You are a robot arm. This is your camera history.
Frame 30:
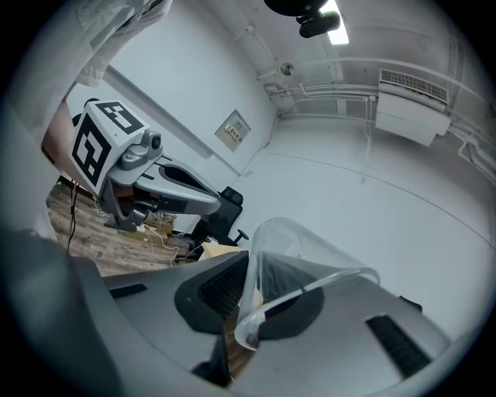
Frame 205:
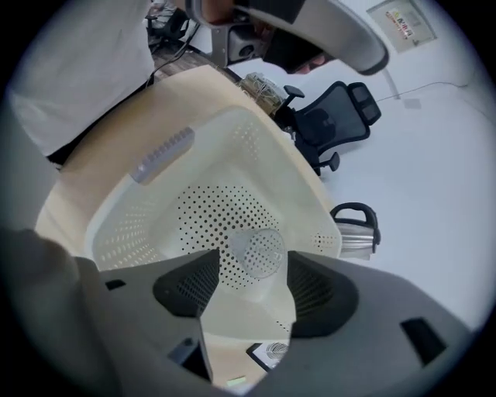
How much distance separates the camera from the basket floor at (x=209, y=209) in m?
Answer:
0.23 metres.
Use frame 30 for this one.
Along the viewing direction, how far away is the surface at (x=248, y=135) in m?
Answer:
1.86 metres.
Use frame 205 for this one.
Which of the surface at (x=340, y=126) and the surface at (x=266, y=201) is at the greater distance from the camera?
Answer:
The surface at (x=340, y=126).
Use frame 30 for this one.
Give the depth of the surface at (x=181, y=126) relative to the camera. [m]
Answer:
1.24 metres.
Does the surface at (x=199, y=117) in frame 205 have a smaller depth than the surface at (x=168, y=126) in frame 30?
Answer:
Yes.
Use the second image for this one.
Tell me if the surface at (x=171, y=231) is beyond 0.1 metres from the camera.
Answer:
Yes.
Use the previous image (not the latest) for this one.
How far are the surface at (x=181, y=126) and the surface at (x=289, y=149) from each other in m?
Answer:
1.63 metres.
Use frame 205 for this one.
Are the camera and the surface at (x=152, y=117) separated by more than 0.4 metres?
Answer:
No.
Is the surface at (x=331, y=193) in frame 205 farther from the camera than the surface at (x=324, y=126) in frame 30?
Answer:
No.
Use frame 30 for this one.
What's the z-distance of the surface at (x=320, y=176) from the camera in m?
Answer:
1.32 metres.
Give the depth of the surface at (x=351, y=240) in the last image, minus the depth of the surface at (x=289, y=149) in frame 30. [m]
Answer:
-1.45 metres.
